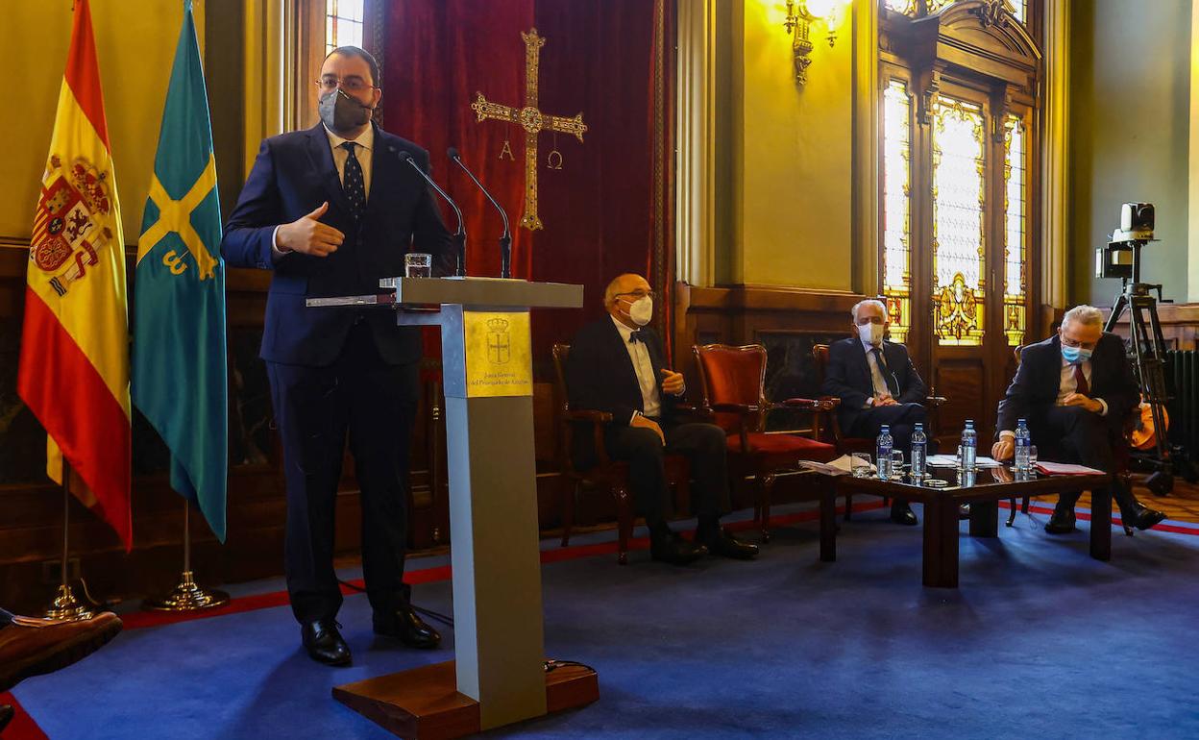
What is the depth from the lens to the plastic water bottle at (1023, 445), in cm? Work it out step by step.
Edges: (1024, 418), (1023, 472)
True span across the view ≈ 22.3 cm
Span in pixels = sqrt((1024 - 1023)^2 + (472 - 418)^2) = 54 px
Focal length ≈ 1020 px
Depth = focal length * true span / span in pixels = 1020 * 22.3 / 54 = 421.2 cm
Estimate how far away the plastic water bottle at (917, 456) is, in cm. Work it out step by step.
Edges: (919, 422), (917, 483)
True span across the view ≈ 23.8 cm
Span in pixels = sqrt((919 - 917)^2 + (483 - 422)^2) = 61 px
Depth = focal length * true span / span in pixels = 1020 * 23.8 / 61 = 398.0 cm
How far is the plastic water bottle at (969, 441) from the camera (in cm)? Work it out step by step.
Edges: (968, 419), (968, 470)
True span across the view ≈ 21.0 cm
Span in pixels = 470 - 419 = 51 px
Depth = focal length * true span / span in pixels = 1020 * 21.0 / 51 = 420.0 cm
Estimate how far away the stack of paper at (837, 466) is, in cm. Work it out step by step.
Edges: (799, 464), (874, 465)
True span across the view ≈ 30.9 cm
Span in pixels = sqrt((874 - 799)^2 + (465 - 464)^2) = 75 px
Depth = focal length * true span / span in pixels = 1020 * 30.9 / 75 = 420.2 cm
